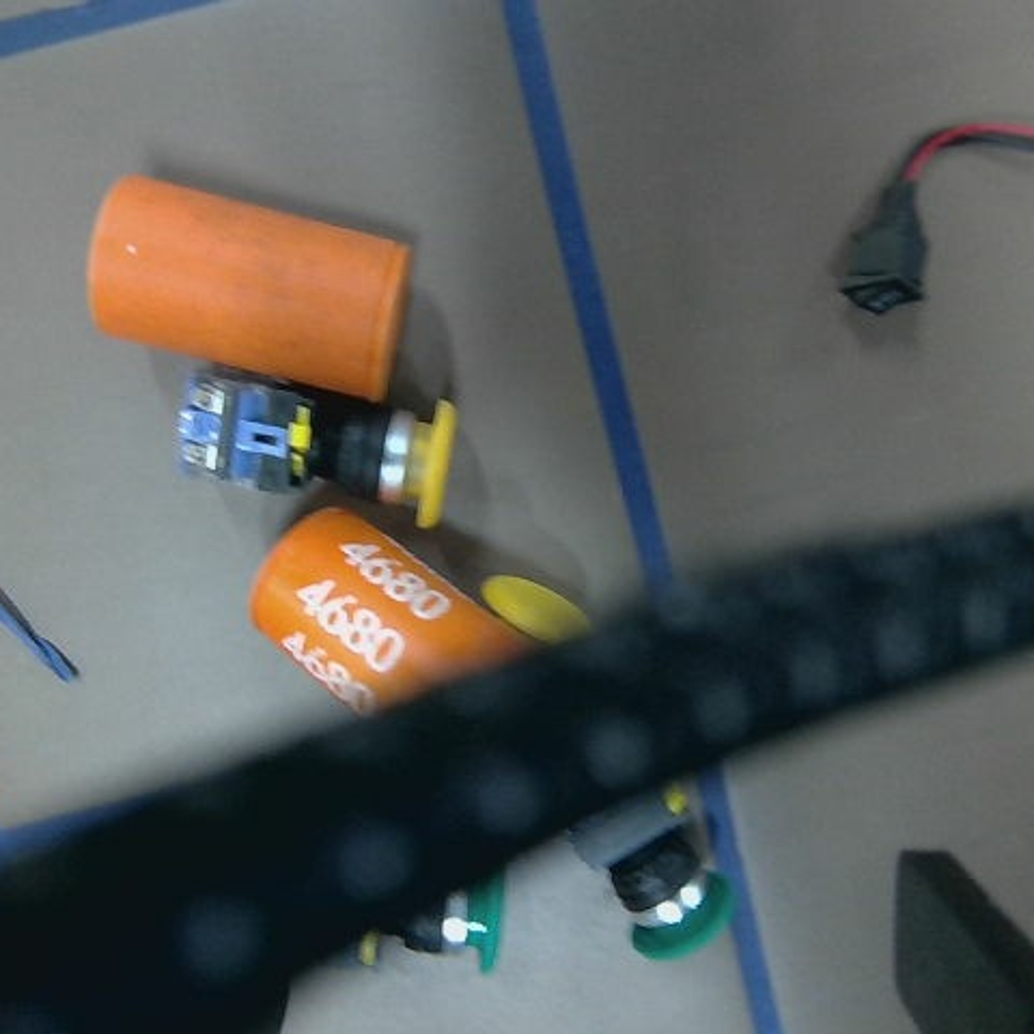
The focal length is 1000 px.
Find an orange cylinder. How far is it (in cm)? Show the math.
Pixel: (201, 274)
Endpoints: (91, 247), (400, 326)
Size in the image = sqrt((400 - 91)^2 + (326 - 247)^2) = 319 px
True size ≈ 8.3 cm
Depth = focal length * true size / size in the image = 1000 * 8.3 / 319 = 26.0 cm
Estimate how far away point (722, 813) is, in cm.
34.9
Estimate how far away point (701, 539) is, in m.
0.330
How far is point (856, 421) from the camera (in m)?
0.325
